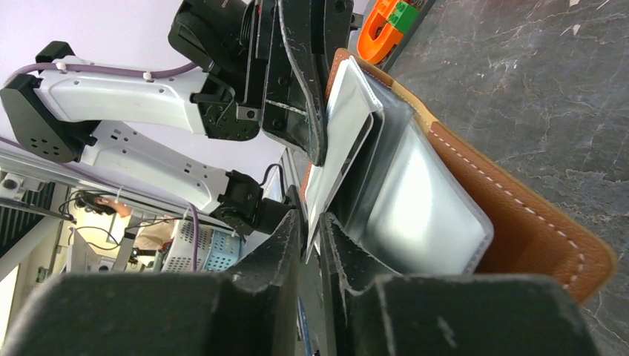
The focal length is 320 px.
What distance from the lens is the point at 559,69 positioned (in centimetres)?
21.7

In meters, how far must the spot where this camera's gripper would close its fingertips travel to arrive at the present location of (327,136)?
0.046

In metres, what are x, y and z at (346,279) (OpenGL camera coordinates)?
(0.008, -0.022, -0.071)

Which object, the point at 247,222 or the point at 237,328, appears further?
the point at 247,222

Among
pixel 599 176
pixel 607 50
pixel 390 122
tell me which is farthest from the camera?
pixel 607 50

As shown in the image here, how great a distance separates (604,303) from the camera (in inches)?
6.07

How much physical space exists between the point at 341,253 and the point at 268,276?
2.5 cm

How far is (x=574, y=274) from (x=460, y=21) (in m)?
0.346

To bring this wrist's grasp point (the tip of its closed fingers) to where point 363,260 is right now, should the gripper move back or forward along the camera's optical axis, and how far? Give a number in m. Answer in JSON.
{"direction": "back", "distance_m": 0.063}

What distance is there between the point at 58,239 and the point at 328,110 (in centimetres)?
522.6

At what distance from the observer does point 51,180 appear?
0.764 meters

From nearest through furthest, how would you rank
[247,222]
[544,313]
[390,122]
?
1. [544,313]
2. [390,122]
3. [247,222]

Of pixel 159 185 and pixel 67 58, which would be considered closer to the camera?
pixel 67 58

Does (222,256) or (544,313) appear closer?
(544,313)

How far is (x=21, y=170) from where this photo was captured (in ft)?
2.413

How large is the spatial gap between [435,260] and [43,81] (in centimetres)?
43.3

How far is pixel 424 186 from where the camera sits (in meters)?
0.102

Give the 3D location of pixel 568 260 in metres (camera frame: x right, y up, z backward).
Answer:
(0.058, -0.019, -0.072)

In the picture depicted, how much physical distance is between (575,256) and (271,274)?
0.069 meters

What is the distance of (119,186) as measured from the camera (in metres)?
0.818

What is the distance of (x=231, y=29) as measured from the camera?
276mm

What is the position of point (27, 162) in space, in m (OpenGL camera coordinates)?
(-0.650, 0.037, -0.725)

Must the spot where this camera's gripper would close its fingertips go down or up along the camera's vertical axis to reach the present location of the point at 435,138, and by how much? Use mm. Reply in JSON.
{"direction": "up", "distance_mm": 30}

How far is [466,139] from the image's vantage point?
0.274 metres

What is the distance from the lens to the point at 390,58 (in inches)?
17.61

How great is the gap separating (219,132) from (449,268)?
1.033 feet

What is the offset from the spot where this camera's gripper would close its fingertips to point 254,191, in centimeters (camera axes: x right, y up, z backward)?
(-9.9, -0.5, -39.8)
